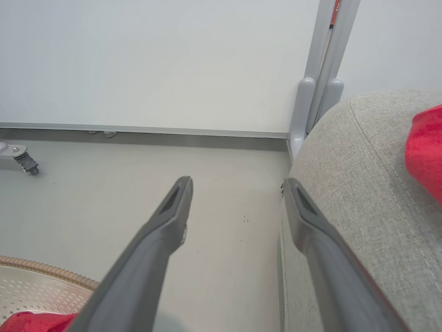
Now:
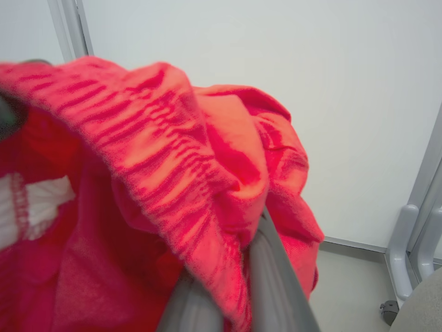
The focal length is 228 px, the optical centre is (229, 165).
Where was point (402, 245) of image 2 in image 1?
[301, 125]
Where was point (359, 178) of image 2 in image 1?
[253, 51]
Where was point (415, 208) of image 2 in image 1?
[312, 81]
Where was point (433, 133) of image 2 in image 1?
out of view
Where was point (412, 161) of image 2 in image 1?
[307, 21]
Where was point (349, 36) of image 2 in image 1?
out of view
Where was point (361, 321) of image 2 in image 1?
[263, 202]
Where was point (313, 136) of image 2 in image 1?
out of view
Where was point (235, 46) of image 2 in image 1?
out of view
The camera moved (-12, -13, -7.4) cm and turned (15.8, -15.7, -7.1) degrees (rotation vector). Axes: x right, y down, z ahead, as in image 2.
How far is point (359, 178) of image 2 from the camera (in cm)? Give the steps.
In image 1: (253, 51)
Lens distortion: small
Without the rotation = (253, 51) rotated by (-15.8, 15.7, 7.1) degrees = (325, 124)
Disparity in y = 124 - 178 = -54 px
Pixels from centre = 124 - 165 = -41 px
Depth = (focal length * move down - pixels from centre * move ahead) / disparity = (228 * (-13) - (-41) * (-7.4)) / (-54) = (-2964 - 303.4) / (-54) = -3267.4 / (-54) = 60.5 cm
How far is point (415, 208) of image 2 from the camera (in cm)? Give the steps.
In image 1: (312, 81)
Lens distortion: too large to triangulate
Depth: about 56.3 cm
